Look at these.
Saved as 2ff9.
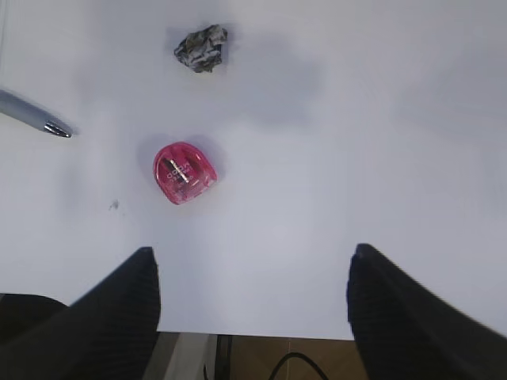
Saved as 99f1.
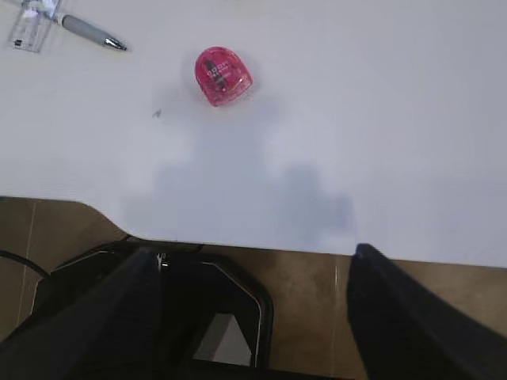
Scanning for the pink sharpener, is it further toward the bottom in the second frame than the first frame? no
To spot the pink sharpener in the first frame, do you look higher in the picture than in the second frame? no
